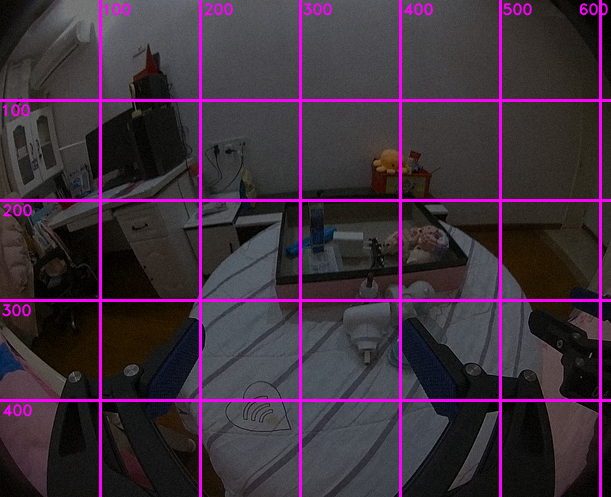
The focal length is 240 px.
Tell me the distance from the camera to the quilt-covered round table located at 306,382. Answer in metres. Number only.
0.227

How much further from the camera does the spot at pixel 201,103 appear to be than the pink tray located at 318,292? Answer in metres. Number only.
0.801

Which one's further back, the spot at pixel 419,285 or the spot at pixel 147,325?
spot at pixel 147,325

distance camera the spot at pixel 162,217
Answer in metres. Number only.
0.977

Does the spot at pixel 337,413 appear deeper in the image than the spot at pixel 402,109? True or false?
false

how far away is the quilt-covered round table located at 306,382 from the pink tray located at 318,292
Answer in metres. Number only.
0.117

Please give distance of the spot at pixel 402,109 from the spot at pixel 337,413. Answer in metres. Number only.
1.492

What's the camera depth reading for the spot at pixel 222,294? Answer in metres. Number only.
0.346

